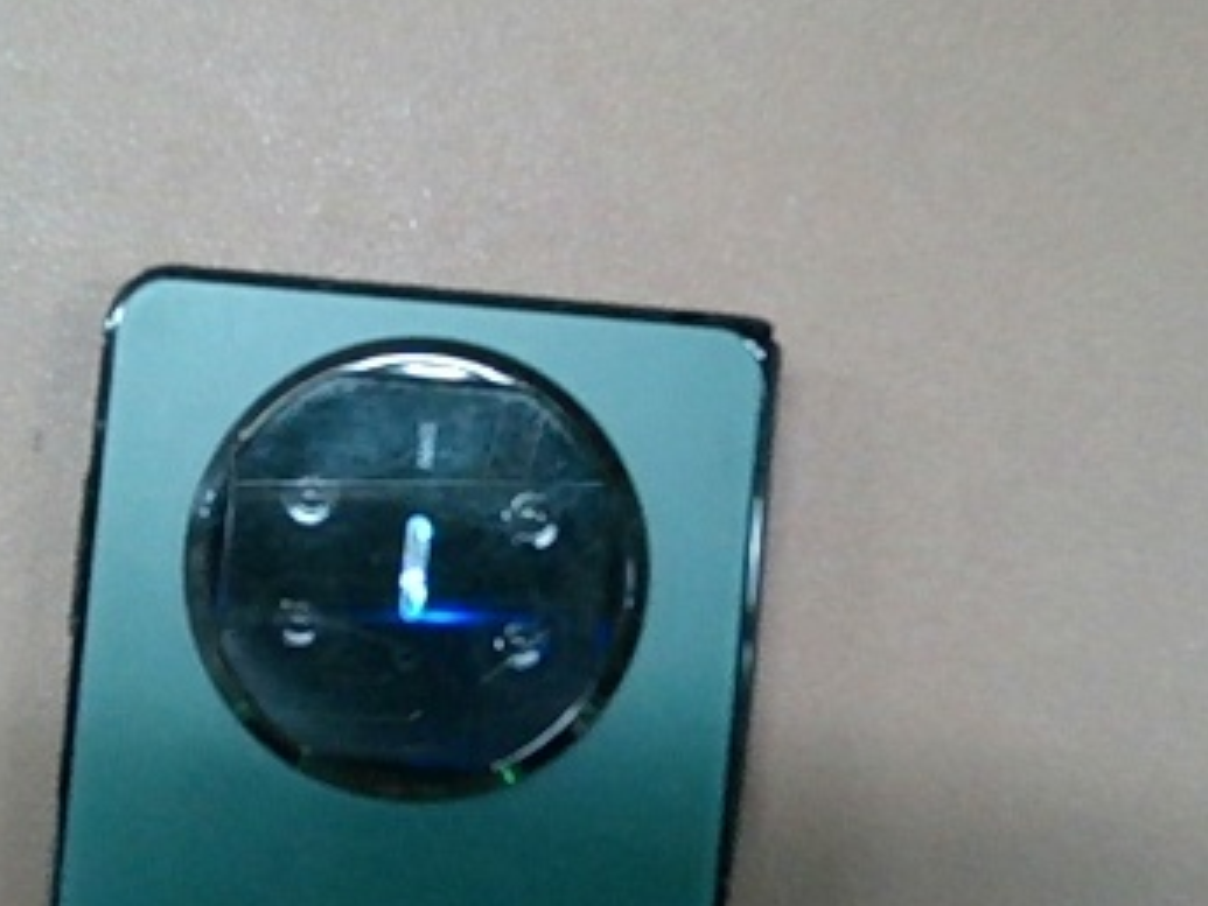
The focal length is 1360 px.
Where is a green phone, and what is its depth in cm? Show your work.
Pixel: (421, 564)
Endpoints: (64, 797), (727, 854)
Size in the image = √((727 - 64)² + (854 - 797)²) = 665 px
True size ≈ 6.7 cm
Distance from the camera = focal length · true size / size in the image = 1360 · 6.7 / 665 = 13.7 cm
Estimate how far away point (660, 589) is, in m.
0.14
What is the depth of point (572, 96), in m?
0.15
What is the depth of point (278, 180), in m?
0.15
